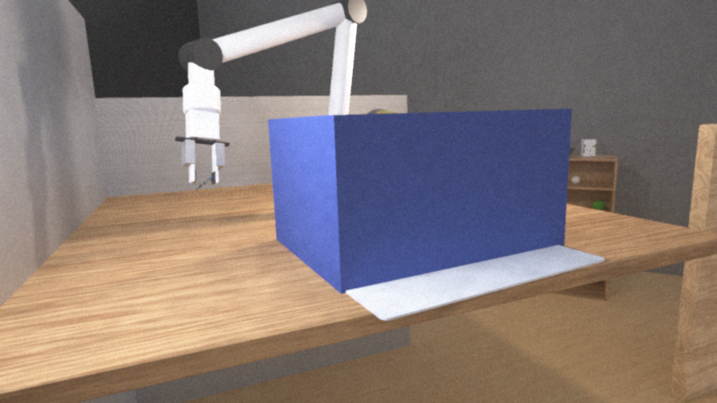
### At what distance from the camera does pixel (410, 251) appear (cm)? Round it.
58

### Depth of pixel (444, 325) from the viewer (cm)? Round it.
210

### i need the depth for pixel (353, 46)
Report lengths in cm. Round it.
102

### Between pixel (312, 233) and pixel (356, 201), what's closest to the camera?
pixel (356, 201)

